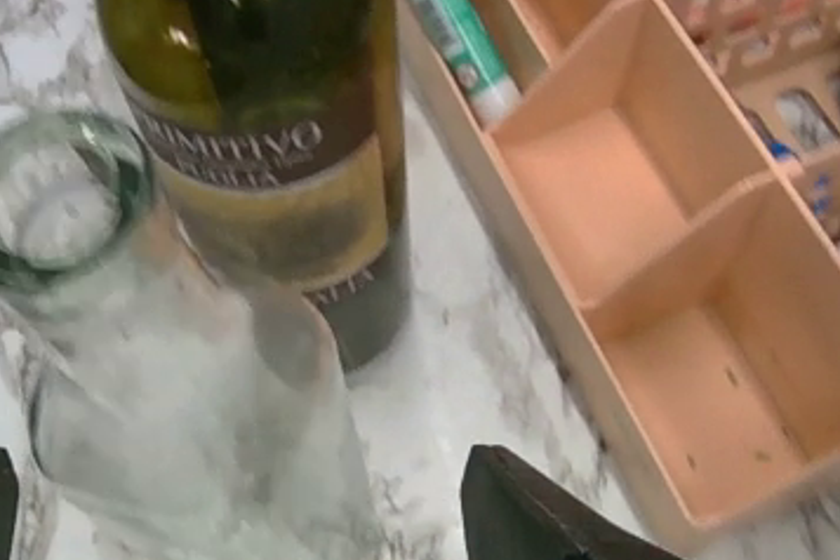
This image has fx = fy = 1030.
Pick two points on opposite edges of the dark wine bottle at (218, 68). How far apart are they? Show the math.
Real size ≈ 6.7 cm
Edge pixels: (118, 75), (392, 58)
Size in the image = √((392 - 118)² + (75 - 58)²) = 275 px
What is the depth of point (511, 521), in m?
0.12
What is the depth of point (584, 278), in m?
0.38
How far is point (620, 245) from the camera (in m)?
0.38
